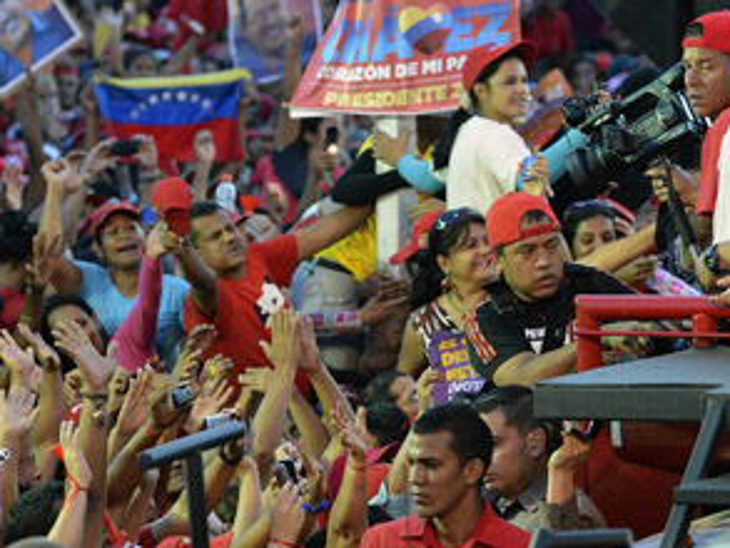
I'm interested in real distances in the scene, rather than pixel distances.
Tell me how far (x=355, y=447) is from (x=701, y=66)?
271 centimetres

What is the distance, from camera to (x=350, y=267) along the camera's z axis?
2675 centimetres

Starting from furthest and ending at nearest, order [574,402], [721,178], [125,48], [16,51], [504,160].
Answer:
[125,48], [16,51], [504,160], [721,178], [574,402]

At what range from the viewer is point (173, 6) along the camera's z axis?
4727 cm

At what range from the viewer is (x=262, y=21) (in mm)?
38200

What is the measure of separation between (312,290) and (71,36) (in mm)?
9381

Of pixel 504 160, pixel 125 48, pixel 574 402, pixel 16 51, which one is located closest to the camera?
pixel 574 402

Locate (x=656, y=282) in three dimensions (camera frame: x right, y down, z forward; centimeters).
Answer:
(114, 3, 2156)

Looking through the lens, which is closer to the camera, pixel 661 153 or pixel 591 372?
pixel 591 372

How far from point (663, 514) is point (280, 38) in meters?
20.4

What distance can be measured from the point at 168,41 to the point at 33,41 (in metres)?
11.4

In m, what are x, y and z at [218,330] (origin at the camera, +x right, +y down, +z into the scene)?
(-0.67, 0.25, 25.03)

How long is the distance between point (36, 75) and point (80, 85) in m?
4.28

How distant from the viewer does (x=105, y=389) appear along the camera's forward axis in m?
22.6

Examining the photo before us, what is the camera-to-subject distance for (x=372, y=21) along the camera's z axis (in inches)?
1034

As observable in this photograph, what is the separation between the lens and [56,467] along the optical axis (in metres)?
21.6

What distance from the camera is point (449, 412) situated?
1708 centimetres

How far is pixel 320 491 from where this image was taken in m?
20.1

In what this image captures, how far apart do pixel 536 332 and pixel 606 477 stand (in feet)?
9.06

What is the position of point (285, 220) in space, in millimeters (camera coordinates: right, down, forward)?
(-484, -325, 33441)

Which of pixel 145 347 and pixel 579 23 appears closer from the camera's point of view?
pixel 145 347

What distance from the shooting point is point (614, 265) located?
70.7ft

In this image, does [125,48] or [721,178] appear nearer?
[721,178]
